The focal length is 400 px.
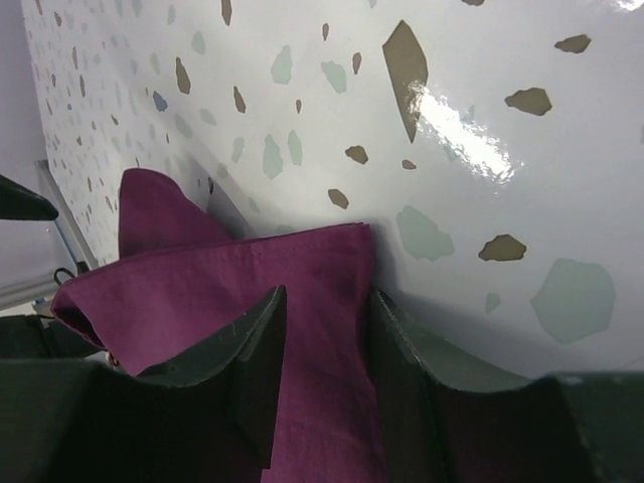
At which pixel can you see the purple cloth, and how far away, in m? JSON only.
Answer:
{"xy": [201, 292], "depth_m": 0.172}

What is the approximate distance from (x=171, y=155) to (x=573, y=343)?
9.31 inches

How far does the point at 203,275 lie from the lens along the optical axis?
171mm

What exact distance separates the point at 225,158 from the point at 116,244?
28.1 centimetres

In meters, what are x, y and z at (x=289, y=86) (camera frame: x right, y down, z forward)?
(-0.016, -0.063, 0.152)

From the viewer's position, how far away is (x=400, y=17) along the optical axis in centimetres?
11.1

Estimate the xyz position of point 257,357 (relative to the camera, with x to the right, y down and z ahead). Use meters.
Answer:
(-0.017, 0.025, 0.090)

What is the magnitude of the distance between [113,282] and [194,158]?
0.268ft

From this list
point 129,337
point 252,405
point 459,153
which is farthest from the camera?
point 129,337

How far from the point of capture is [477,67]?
10.0 centimetres

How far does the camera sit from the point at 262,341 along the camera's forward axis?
0.10 m

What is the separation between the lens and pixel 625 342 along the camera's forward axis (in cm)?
9.3

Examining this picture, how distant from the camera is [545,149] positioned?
0.09 metres

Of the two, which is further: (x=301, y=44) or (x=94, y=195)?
(x=94, y=195)

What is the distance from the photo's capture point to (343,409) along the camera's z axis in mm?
144

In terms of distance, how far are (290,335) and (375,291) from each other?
0.04 m

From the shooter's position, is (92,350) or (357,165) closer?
(357,165)

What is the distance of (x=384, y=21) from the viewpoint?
11.5 cm
